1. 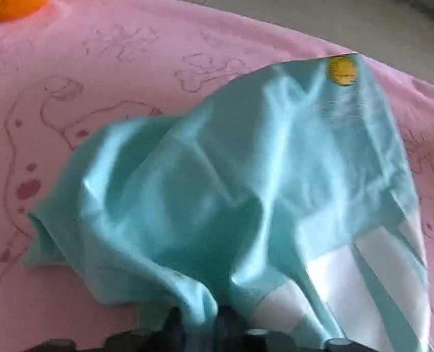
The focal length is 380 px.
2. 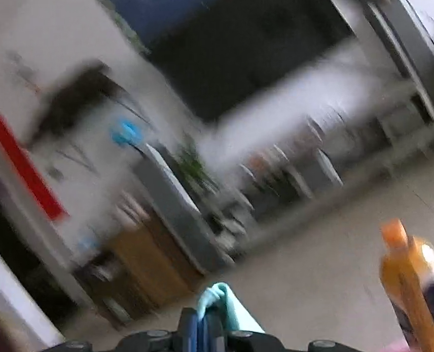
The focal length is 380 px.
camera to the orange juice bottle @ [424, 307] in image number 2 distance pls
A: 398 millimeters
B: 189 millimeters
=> A
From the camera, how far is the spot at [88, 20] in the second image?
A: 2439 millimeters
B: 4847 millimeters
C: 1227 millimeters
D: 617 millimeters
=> A
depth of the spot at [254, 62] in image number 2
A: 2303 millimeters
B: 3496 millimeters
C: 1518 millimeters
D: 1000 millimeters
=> A
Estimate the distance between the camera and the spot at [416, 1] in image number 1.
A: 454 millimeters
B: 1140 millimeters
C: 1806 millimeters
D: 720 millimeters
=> C
